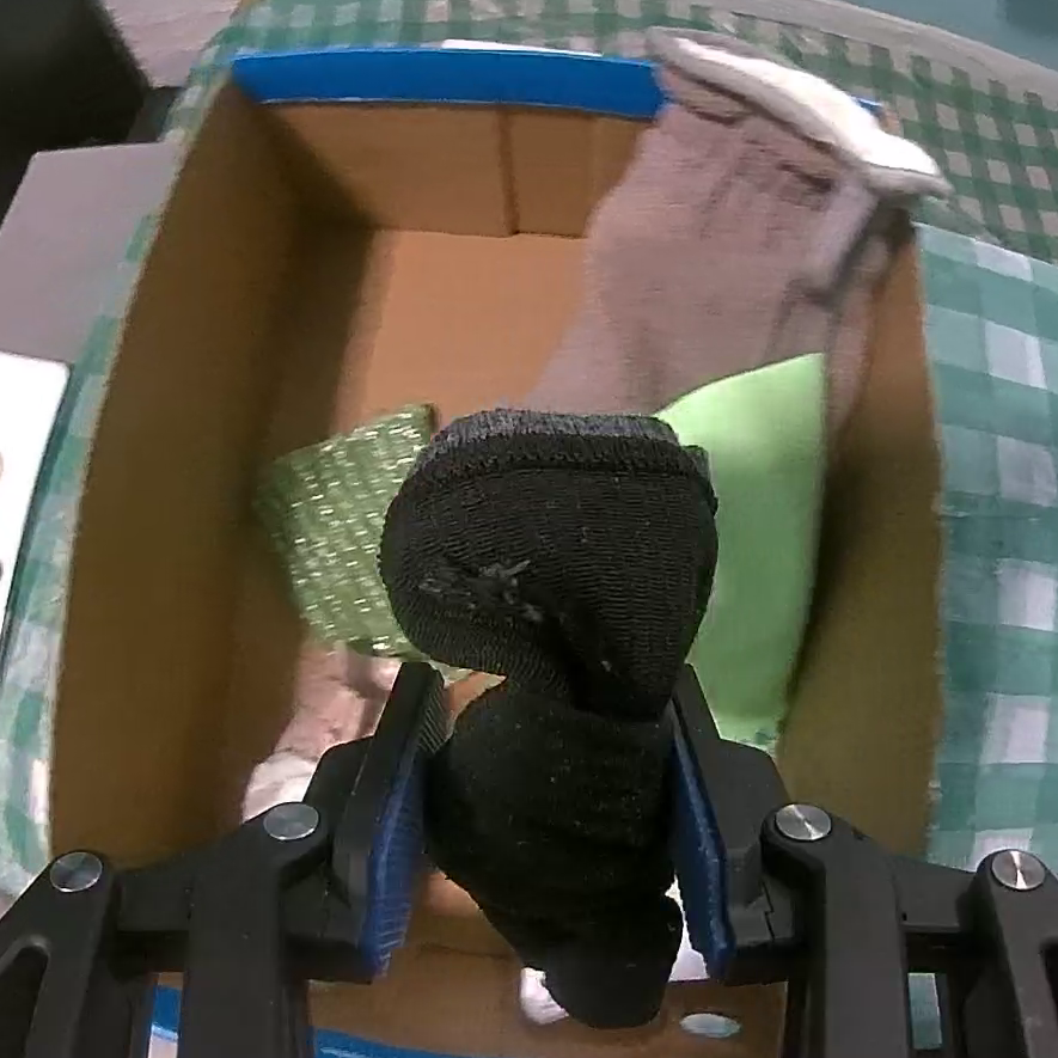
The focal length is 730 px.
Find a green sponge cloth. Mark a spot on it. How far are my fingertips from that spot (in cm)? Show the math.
Where the fingertips would meet: at (539, 683), depth ≈ 13.1 cm
Green sponge cloth: at (337, 525), depth ≈ 26.8 cm
Forward = object depth − fingertip depth = 26.8 − 13.1 = 13.7 cm
Right of the fingertips ≈ -7.6 cm
Down from the fingertips ≈ -2.2 cm
Distance = √(forward² + right² + down²) = √(13.7² + (-7.6)² + (-2.2)²) = 15.8 cm
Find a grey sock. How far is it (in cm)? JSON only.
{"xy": [723, 250], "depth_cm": 17.8}
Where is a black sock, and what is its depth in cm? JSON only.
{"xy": [556, 597], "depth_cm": 9.0}
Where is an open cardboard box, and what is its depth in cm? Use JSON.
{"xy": [164, 429], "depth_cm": 21.2}
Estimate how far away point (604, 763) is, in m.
0.09
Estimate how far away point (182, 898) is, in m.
0.07
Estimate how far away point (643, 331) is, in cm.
20.2
